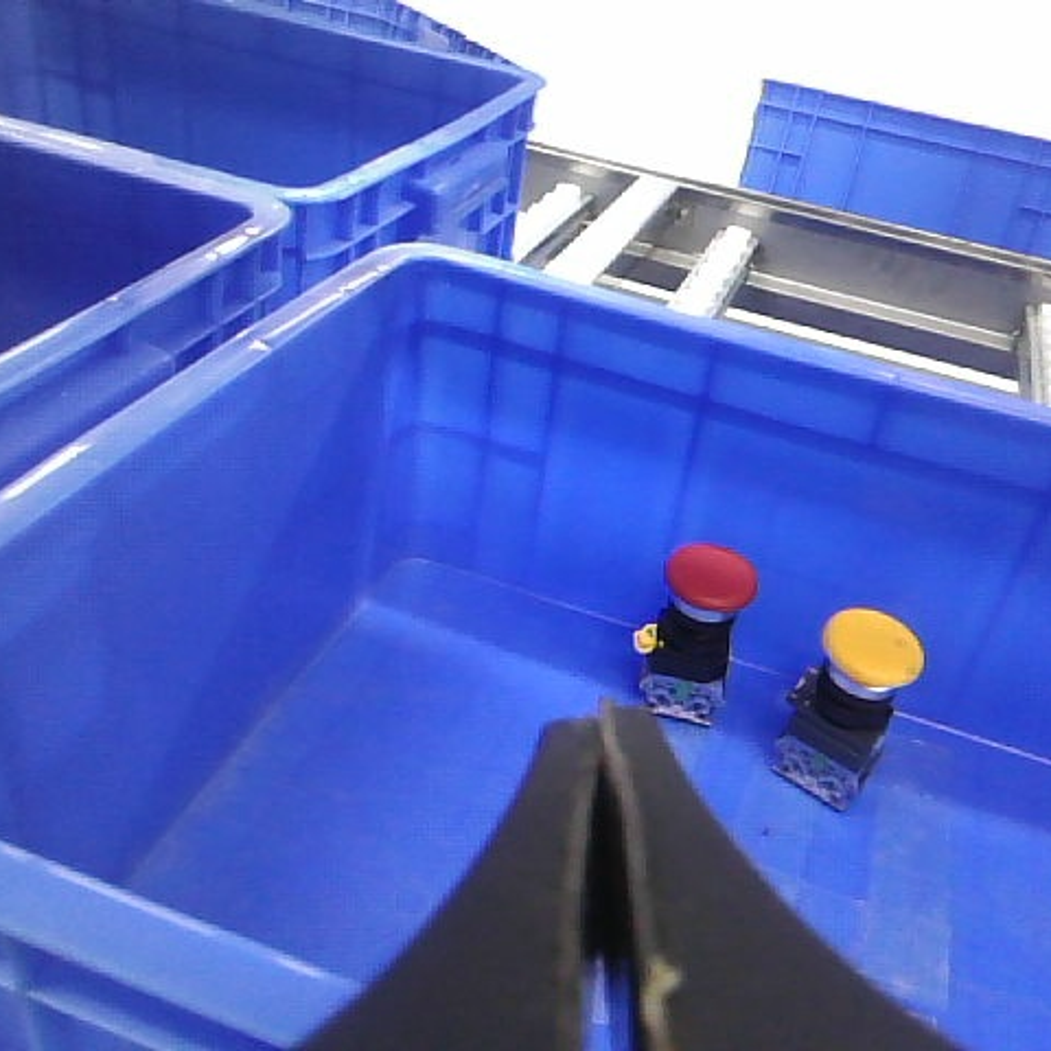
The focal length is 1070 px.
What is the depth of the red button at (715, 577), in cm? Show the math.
True size: about 3.7 cm
Opposite edges: (666, 565), (757, 588)
Apparent size = sqrt((757 - 666)^2 + (588 - 565)^2) = 94 px
Depth = focal length * true size / apparent size = 1070 * 3.7 / 94 = 42.1 cm
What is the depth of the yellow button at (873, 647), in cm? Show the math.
True size: about 3.7 cm
Opposite edges: (831, 620), (917, 677)
Apparent size = sqrt((917 - 831)^2 + (677 - 620)^2) = 103 px
Depth = focal length * true size / apparent size = 1070 * 3.7 / 103 = 38.4 cm
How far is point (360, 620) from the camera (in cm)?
47.7
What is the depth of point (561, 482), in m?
0.472
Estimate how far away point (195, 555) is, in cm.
34.0
